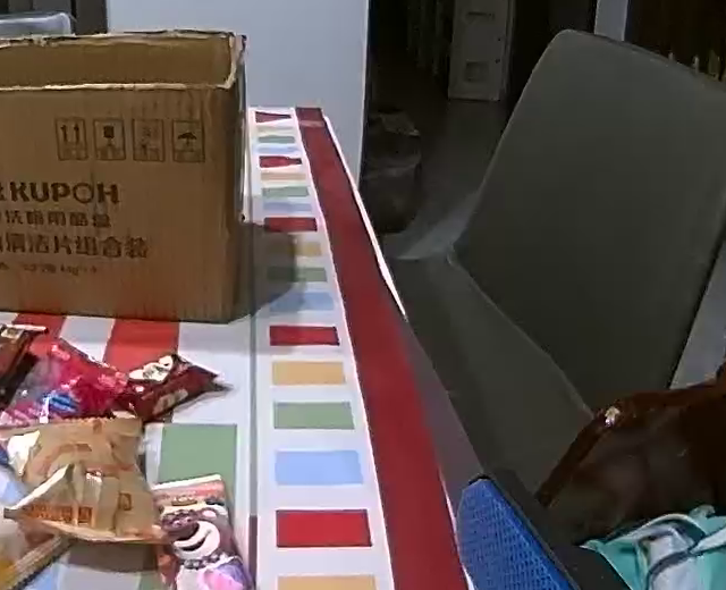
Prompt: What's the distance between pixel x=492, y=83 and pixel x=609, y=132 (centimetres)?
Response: about 306.5 centimetres

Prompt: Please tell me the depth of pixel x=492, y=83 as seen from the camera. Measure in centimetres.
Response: about 363.0 centimetres

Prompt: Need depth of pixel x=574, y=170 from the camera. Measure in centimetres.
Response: about 79.0 centimetres

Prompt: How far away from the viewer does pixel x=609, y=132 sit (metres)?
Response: about 0.746 metres

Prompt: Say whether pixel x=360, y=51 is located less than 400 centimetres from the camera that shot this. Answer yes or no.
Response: yes

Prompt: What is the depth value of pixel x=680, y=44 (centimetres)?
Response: about 235.0 centimetres

